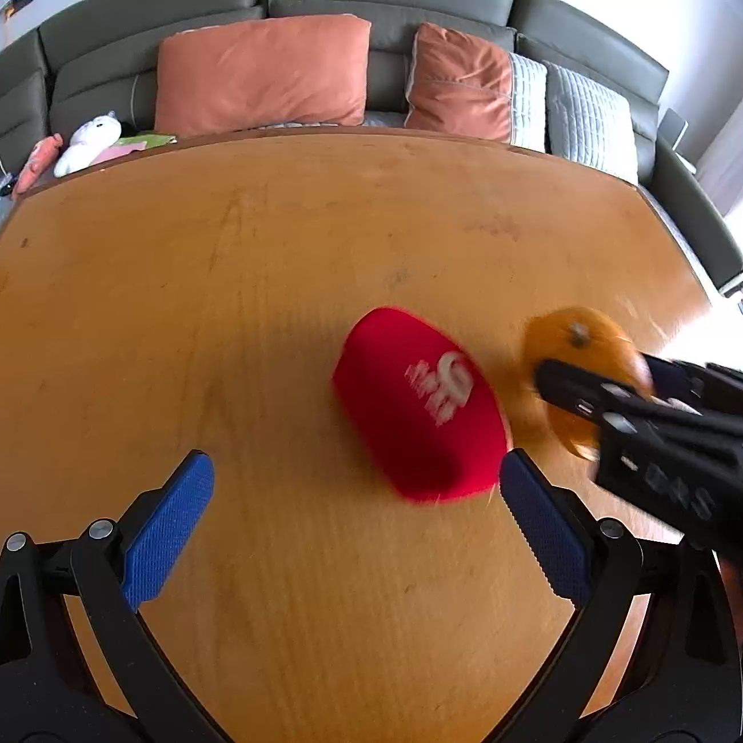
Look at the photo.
Determine whether the red pouch is narrower than 100 mm. Return a boolean. -> True
Determine the length of the red pouch. No need to be exact. -> 81 mm
